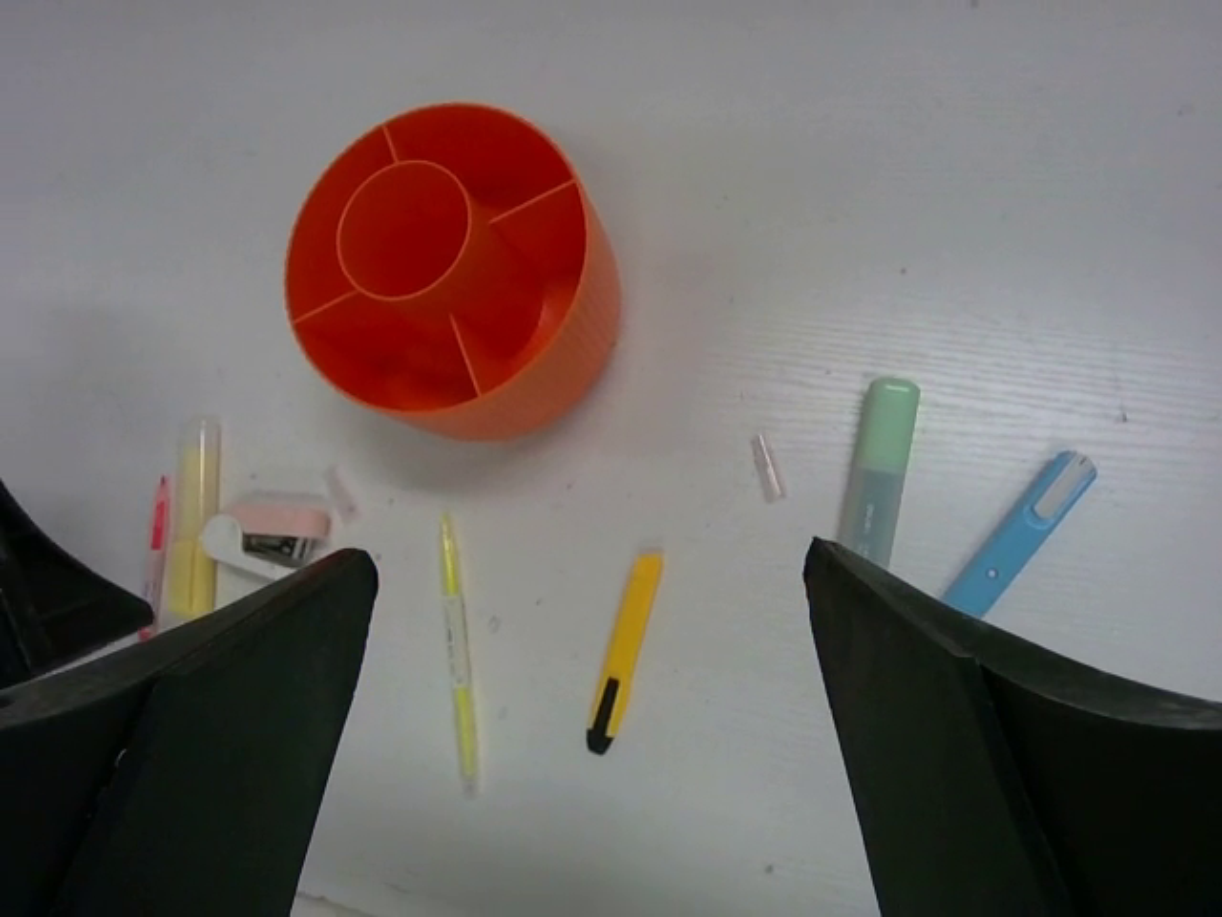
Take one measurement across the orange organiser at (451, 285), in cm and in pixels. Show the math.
Real span ≈ 16.0 cm
Edges: (373, 129), (524, 432)
Span in pixels = √((524 - 373)² + (432 - 129)²) = 339 px
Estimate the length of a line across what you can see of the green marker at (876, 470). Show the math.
Real span ≈ 2.3 cm
Edges: (854, 466), (903, 475)
Span in pixels = √((903 - 854)² + (475 - 466)²) = 50 px
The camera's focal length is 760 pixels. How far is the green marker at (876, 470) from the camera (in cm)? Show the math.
Distance = focal length · real span / span in pixels = 760 · 2.3 / 50 = 35.0 cm
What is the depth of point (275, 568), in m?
0.404
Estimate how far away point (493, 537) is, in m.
0.409
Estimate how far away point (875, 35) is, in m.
0.410
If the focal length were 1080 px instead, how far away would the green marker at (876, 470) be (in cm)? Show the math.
Distance = focal length · real span / span in pixels = 1080 · 2.3 / 50 = 49.7 cm
